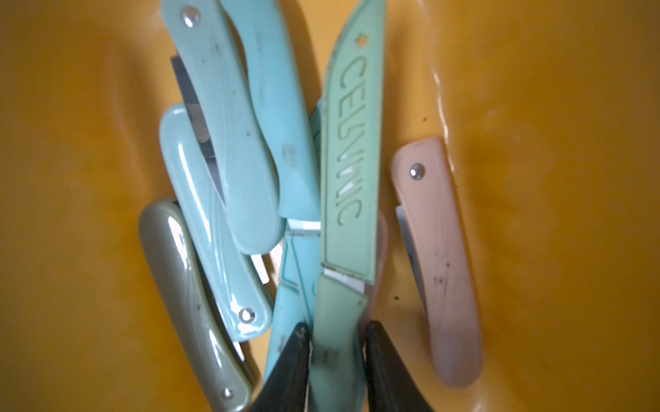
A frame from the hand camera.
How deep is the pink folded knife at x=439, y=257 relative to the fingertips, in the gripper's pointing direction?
1.1 centimeters or so.
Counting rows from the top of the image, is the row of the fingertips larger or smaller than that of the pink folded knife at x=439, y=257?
The row number is larger for the fingertips.
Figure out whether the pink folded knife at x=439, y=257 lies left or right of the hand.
For the pink folded knife at x=439, y=257, it's right.
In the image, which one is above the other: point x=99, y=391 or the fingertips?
The fingertips appear above point x=99, y=391 in the image.
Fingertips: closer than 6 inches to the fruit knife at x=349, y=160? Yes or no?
yes
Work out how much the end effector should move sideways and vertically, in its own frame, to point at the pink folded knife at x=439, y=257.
It's 4.2 centimeters to the right and 3.0 centimeters up in the gripper's frame.
